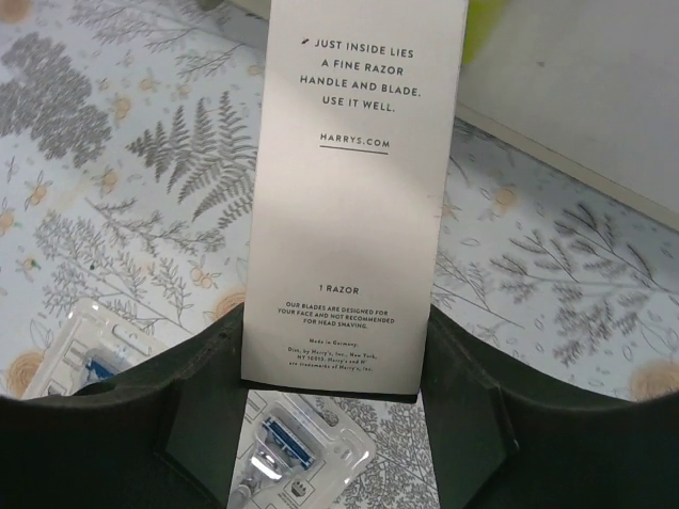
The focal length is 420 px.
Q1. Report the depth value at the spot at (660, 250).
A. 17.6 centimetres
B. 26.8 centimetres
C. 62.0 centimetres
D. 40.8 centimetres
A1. B

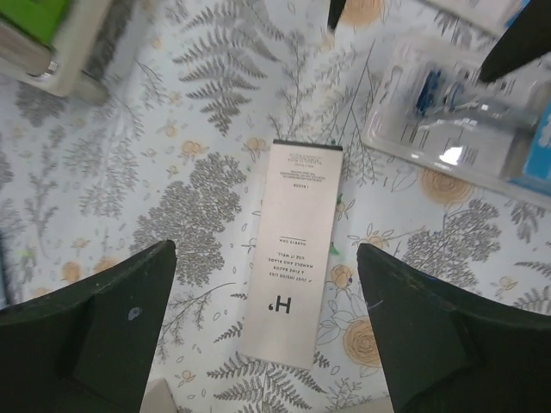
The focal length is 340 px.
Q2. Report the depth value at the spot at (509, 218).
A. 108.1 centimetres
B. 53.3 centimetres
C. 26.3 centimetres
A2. C

